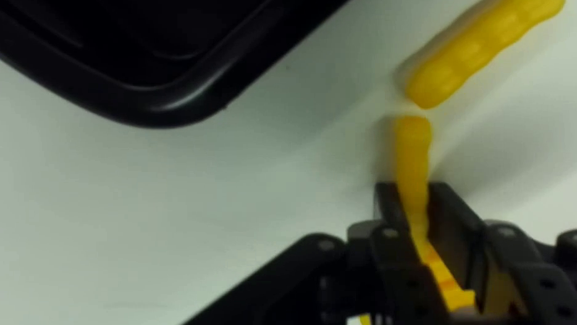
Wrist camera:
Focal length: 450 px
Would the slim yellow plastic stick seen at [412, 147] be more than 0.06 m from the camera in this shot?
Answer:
Yes.
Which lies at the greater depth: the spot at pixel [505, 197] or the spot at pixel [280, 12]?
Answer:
I'd go with the spot at pixel [505, 197].
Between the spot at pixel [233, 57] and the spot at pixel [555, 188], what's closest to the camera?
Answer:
Closer: the spot at pixel [233, 57]
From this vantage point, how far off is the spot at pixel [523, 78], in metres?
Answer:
Its depth is about 0.148 m.
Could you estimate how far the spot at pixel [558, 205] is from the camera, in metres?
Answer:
It's 0.167 m away.
